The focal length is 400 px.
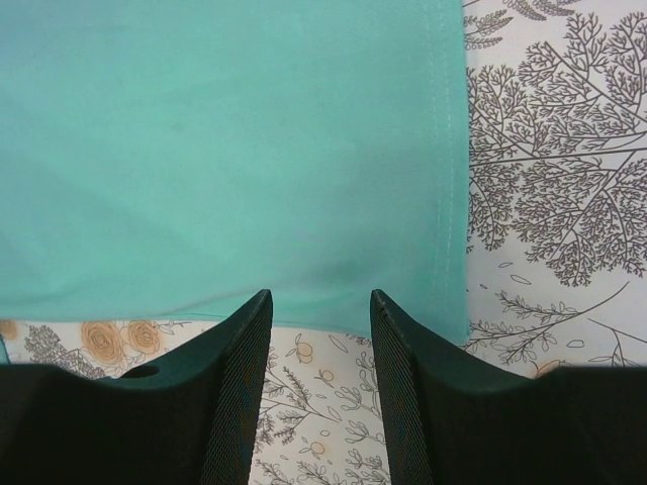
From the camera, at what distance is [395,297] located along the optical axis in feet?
0.668

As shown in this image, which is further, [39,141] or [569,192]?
[39,141]

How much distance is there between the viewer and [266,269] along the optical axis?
224 mm

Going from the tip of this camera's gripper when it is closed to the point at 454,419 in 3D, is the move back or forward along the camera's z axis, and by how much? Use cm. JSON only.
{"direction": "back", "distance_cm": 9.7}

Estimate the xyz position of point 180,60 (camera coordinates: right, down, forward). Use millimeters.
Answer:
(-75, -98, 207)

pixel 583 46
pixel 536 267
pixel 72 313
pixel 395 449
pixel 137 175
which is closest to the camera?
pixel 395 449

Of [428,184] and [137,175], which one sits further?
[137,175]

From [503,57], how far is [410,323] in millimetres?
121

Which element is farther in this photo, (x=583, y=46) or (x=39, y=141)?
(x=39, y=141)

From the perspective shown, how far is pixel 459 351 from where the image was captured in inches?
3.52

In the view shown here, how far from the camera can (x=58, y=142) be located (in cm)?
25.0

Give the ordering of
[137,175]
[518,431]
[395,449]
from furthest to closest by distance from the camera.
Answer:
1. [137,175]
2. [395,449]
3. [518,431]

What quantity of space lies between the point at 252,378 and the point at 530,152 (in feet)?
0.467

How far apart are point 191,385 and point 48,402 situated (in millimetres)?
29

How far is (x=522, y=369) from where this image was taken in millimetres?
191

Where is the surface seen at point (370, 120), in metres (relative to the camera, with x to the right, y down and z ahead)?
(0.022, -0.058, 0.183)

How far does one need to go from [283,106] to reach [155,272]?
5.31 inches

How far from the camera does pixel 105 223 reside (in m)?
0.255

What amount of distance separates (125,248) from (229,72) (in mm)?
132

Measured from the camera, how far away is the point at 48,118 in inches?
9.74

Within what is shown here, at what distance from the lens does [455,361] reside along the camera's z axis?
0.081m

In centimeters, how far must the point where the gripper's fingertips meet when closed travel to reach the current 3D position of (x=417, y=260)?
6.6

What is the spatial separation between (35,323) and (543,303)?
0.353m

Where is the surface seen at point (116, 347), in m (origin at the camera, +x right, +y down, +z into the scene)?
(-0.149, 0.072, 0.283)

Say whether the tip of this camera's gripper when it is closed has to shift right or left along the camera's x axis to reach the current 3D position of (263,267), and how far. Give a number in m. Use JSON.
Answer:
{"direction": "left", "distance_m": 0.033}

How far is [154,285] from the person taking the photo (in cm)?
25.6

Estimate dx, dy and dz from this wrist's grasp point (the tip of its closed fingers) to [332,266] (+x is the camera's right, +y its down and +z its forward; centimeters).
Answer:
(0.6, -0.9, 6.1)
